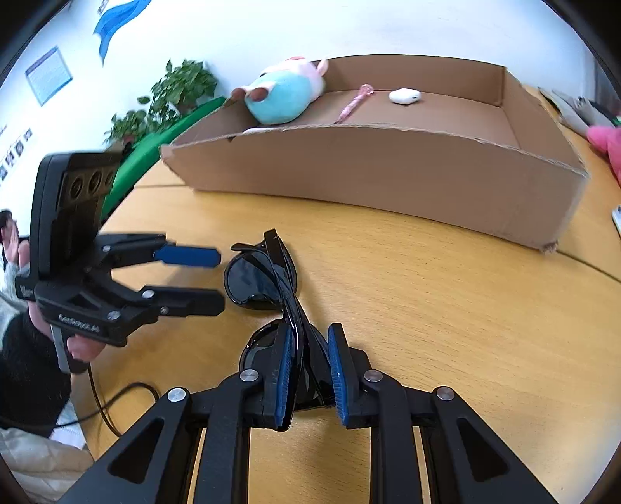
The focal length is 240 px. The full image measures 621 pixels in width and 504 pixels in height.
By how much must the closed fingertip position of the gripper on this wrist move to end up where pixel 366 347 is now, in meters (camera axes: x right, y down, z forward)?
(0.033, 0.010, 0.001)

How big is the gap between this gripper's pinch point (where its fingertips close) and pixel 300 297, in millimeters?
38

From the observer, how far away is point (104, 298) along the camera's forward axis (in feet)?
0.350

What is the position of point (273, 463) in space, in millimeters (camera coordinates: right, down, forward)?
(-19, 114, 103)

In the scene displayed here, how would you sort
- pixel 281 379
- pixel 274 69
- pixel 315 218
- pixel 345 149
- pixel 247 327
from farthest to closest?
pixel 274 69 > pixel 315 218 > pixel 247 327 > pixel 345 149 > pixel 281 379

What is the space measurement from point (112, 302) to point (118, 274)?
9.19 inches

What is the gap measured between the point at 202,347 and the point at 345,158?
173 mm

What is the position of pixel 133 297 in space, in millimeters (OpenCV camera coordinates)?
(-100, 17, 110)

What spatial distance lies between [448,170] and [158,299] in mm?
188

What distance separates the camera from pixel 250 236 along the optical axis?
21.6 cm

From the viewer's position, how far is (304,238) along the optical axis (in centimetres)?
19.4

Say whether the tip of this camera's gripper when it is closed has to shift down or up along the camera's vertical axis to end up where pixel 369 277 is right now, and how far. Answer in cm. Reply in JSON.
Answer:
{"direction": "up", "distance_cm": 3.0}

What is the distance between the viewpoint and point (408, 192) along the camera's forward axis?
149 millimetres

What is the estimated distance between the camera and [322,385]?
0.369ft

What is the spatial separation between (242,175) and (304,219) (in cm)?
8.1

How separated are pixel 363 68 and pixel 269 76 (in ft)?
0.614

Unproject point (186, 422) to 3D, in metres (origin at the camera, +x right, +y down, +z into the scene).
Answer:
(-0.038, 0.049, 0.056)

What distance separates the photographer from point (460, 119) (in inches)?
9.14

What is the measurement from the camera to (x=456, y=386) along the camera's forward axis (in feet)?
0.327

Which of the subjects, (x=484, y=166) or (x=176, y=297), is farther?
(x=176, y=297)

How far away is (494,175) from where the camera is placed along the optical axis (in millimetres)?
97

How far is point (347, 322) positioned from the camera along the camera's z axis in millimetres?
143

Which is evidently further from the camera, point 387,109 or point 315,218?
point 387,109

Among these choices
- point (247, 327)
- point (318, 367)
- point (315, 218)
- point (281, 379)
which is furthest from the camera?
point (315, 218)

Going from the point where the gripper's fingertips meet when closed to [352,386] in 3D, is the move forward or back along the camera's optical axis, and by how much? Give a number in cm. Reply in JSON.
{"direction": "back", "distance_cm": 5.5}

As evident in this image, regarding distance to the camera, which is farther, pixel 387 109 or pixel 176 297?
pixel 387 109

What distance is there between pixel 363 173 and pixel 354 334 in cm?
10.7
